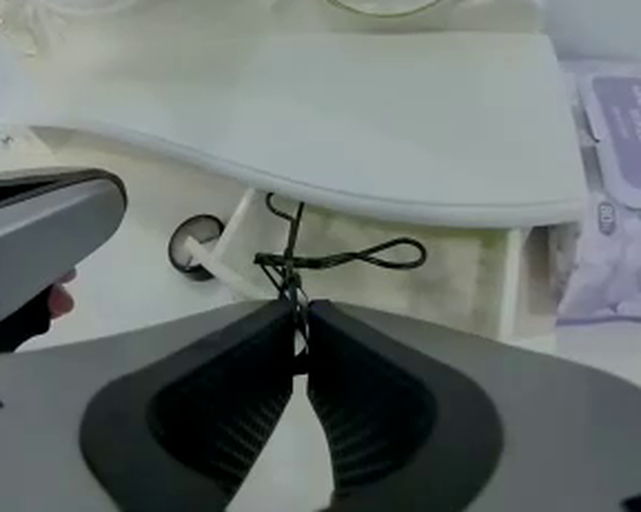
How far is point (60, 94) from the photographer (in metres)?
0.28

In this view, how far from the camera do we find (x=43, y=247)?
0.10 meters

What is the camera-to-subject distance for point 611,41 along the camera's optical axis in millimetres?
155

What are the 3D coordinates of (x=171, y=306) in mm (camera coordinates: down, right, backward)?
(43, -111, -251)

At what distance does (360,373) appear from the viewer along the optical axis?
8.7cm

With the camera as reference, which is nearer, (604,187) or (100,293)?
(604,187)

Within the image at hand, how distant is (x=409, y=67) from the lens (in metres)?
0.17

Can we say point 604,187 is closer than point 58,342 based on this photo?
Yes

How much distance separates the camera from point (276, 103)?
0.19 meters

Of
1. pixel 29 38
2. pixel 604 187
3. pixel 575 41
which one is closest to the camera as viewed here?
pixel 604 187

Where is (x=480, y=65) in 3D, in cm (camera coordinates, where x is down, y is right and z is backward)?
(-10.3, 9.5, -16.1)

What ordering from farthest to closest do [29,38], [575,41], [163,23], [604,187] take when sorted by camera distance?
[29,38] → [163,23] → [575,41] → [604,187]

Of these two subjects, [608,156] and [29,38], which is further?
[29,38]

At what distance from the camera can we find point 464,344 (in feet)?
0.27

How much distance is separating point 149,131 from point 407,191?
17.5cm

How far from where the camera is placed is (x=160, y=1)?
0.21m

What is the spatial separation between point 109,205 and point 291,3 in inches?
7.26

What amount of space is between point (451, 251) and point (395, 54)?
5.07 inches

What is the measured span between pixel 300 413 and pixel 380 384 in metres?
0.14

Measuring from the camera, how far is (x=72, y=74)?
314mm

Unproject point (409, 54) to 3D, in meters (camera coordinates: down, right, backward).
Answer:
(-0.121, 0.058, -0.178)

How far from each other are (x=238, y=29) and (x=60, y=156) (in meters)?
0.34

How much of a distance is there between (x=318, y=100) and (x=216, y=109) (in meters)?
0.07
